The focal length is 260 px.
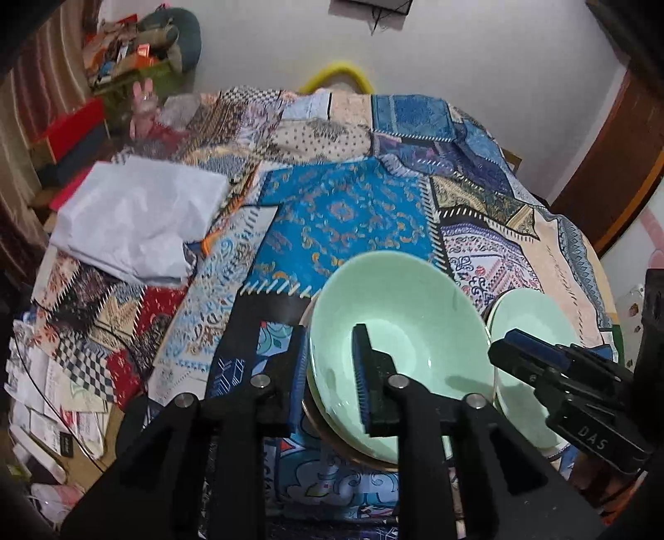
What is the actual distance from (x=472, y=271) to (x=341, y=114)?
61.4 cm

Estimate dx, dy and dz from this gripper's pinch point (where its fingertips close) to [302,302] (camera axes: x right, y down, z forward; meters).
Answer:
(-0.026, -0.006, 0.085)

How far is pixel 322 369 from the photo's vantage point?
127 millimetres

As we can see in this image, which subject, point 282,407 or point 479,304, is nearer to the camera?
point 282,407

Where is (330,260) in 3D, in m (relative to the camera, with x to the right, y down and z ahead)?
(-0.003, -0.008, 0.253)

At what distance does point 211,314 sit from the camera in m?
0.224

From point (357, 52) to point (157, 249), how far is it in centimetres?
144.6

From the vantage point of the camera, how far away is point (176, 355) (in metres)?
0.206

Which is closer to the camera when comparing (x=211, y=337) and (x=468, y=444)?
(x=468, y=444)

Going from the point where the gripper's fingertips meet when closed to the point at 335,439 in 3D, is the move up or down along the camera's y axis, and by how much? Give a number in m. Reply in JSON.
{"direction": "down", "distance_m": 0.050}

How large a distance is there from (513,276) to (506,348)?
0.194m

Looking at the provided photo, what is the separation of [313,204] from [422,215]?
156 millimetres

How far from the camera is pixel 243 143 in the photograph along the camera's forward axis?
666 millimetres

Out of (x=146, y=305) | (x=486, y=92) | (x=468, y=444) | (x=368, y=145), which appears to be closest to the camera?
(x=468, y=444)

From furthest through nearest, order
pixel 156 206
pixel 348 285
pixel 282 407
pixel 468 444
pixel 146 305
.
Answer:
pixel 156 206 > pixel 146 305 > pixel 348 285 > pixel 282 407 > pixel 468 444

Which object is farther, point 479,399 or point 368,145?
point 368,145

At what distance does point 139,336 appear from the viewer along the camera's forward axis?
28.0 cm

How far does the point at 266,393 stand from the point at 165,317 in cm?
27.8

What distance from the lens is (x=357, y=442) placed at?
100 mm

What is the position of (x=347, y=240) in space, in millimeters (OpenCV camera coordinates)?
(15, -30, 276)

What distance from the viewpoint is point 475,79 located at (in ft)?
3.597

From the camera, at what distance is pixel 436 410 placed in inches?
2.47

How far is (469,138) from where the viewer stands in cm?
64.0

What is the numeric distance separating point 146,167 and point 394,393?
2.092ft

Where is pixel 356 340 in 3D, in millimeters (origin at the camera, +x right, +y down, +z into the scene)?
(10, 31, 107)

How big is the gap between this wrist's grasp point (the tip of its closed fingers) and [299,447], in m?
0.097

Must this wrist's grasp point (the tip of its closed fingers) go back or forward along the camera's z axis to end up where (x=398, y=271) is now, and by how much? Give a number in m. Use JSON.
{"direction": "forward", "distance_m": 0.050}
